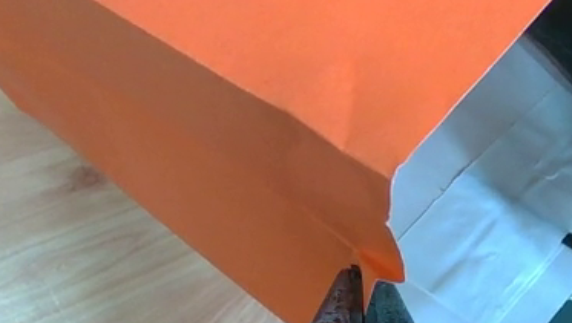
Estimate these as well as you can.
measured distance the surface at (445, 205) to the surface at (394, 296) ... 10 centimeters
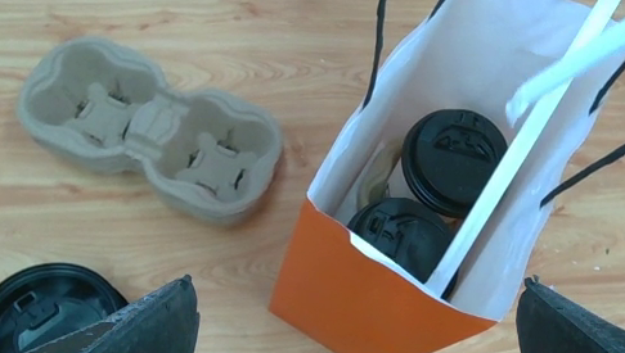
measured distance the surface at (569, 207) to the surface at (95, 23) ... 53 centimeters
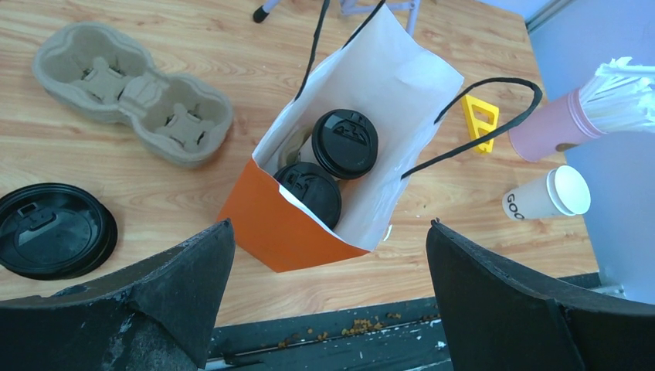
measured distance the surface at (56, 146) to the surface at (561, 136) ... 85 centimeters
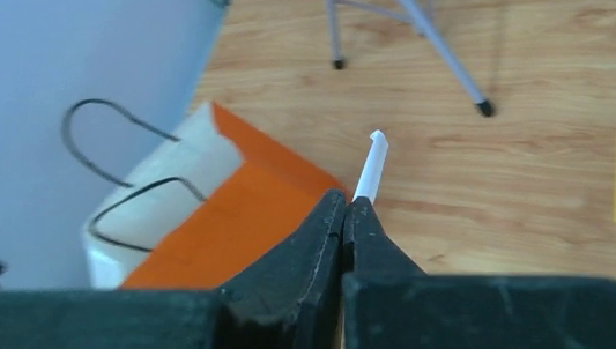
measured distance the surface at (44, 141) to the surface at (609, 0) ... 91 centimeters
